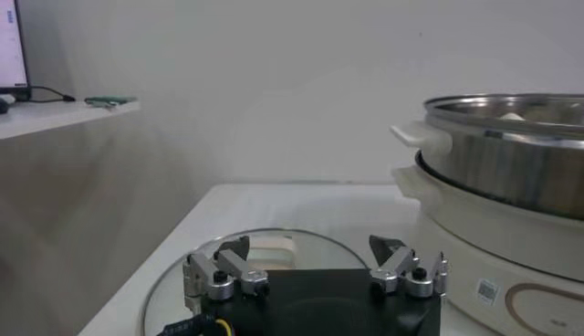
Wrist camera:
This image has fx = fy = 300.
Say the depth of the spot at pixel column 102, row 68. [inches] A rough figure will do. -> 26 inches
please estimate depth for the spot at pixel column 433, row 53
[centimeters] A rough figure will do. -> 61 centimeters
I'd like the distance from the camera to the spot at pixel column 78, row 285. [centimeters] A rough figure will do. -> 88 centimeters
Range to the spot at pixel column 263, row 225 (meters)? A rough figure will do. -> 0.53 meters
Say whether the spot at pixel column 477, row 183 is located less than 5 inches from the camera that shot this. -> no
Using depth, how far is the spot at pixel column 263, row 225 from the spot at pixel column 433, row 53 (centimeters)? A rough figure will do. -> 49 centimeters
